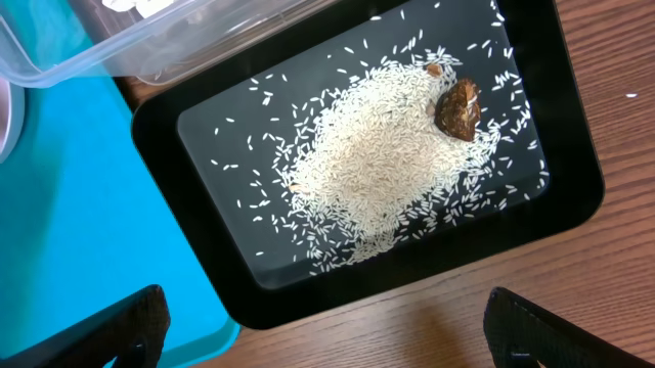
how much to move the arm left or right and up or down so it lines up with the small brown food scrap
A rough figure will do.
Right by 7cm / up by 5cm.
need to line the fingers up with the shallow black rectangular tray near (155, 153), which way, left or right?
Left.
How deep is the small brown food scrap relative to the fingertips, in the gripper's pointing direction? A rough figure will do.
17cm.
How far must the end effector move forward until its tips are level with the shallow black rectangular tray? A rough figure will do.
15cm.
